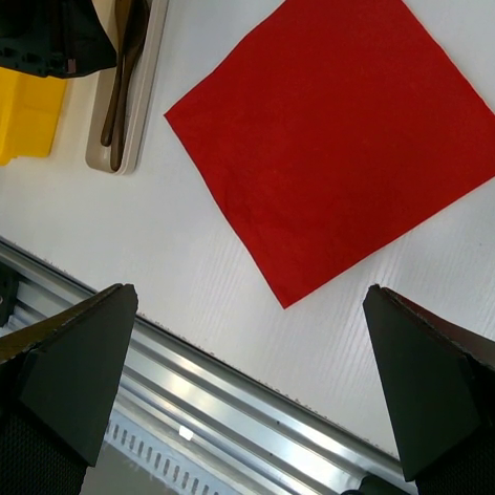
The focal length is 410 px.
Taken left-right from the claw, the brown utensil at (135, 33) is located 10.7 centimeters left.
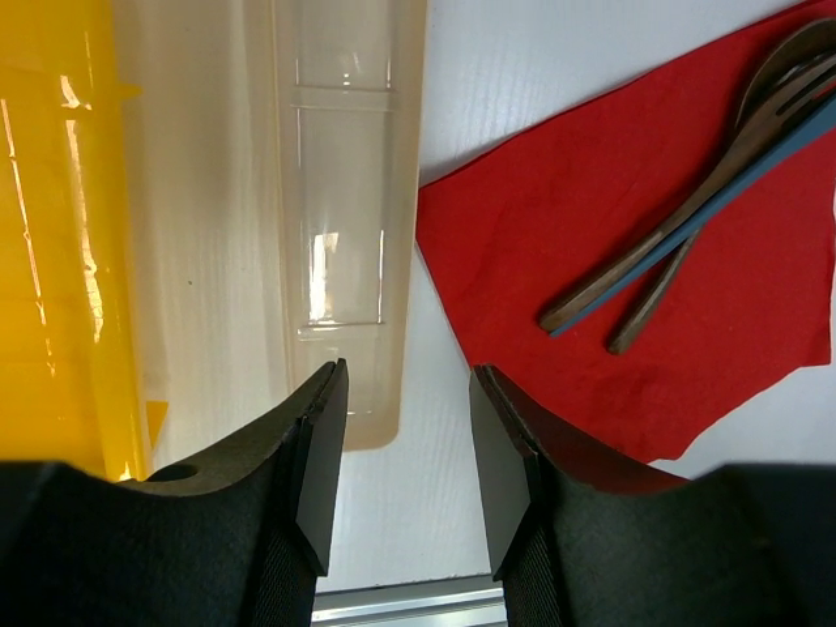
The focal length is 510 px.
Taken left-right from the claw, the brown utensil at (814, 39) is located 16.1 centimeters right.
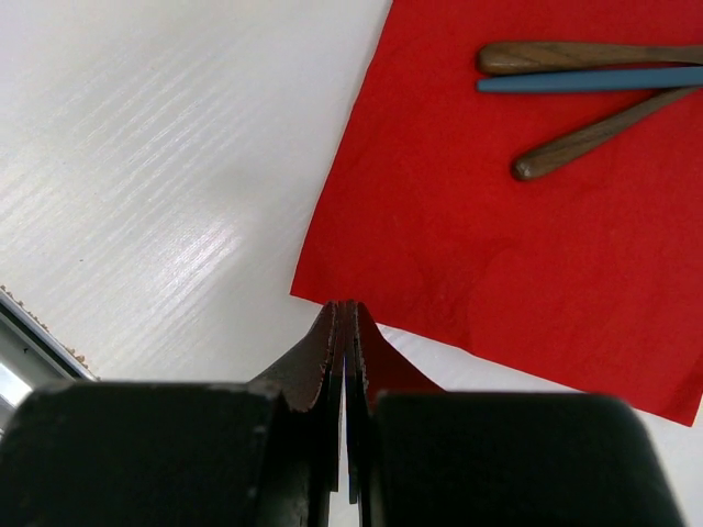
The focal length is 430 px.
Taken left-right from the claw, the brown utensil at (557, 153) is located 8.5 centimeters right.
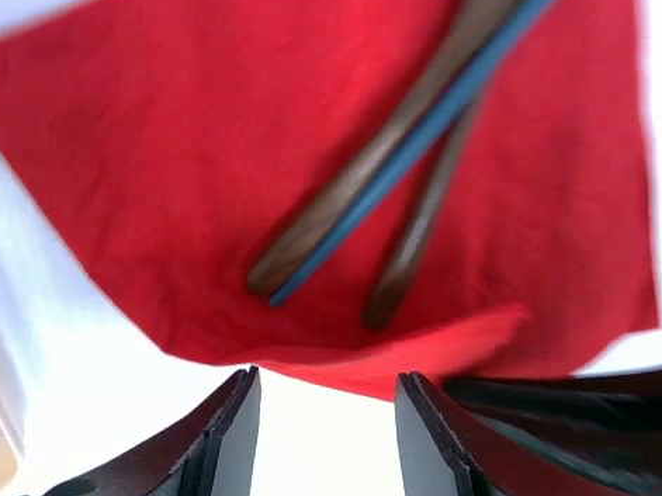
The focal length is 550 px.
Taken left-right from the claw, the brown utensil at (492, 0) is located 4.6 centimeters right.
